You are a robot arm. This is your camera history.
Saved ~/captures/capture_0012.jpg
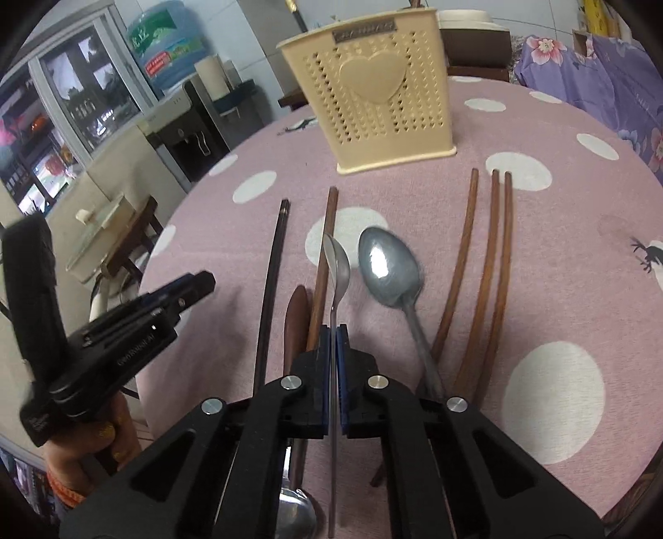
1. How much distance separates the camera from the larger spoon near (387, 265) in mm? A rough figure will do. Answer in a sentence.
From the lens, the larger spoon near (387, 265) is about 147 mm away.
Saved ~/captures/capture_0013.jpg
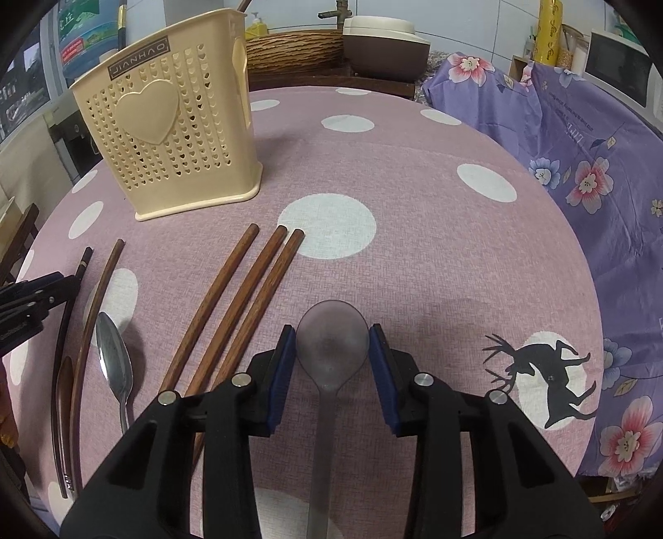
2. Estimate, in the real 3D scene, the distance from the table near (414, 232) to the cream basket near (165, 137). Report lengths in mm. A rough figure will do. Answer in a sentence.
The vector from the table near (414, 232) to the cream basket near (165, 137) has a length of 197 mm.
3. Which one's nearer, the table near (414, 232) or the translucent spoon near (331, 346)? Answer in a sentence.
Comparing the table near (414, 232) with the translucent spoon near (331, 346), the nearer to the camera is the translucent spoon.
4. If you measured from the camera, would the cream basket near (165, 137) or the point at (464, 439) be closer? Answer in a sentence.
Of the cream basket near (165, 137) and the point at (464, 439), nearest the camera position is the point at (464, 439).
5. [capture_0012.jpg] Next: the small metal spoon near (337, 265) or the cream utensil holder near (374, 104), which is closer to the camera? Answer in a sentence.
Of the small metal spoon near (337, 265) and the cream utensil holder near (374, 104), the camera is closer to the small metal spoon.
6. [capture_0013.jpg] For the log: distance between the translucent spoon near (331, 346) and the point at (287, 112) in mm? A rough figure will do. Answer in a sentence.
The Euclidean distance from the translucent spoon near (331, 346) to the point at (287, 112) measures 358 mm.
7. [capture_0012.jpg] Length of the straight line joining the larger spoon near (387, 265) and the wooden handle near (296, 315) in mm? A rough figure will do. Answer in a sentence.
The larger spoon near (387, 265) and the wooden handle near (296, 315) sit about 64 mm from each other.
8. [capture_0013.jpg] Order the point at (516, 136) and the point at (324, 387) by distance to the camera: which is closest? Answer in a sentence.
Between the point at (516, 136) and the point at (324, 387), the one closer to the camera is the point at (324, 387).
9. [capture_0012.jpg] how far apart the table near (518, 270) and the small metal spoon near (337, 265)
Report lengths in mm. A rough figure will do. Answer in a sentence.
The actual distance between the table near (518, 270) and the small metal spoon near (337, 265) is close to 117 mm.
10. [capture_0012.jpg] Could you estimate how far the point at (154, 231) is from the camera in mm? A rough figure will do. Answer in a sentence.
The distance between the camera and the point at (154, 231) comes out to 576 mm.
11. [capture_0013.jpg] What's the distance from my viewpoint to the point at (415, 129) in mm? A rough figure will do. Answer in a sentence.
The point at (415, 129) lies at roughly 293 mm from the camera.
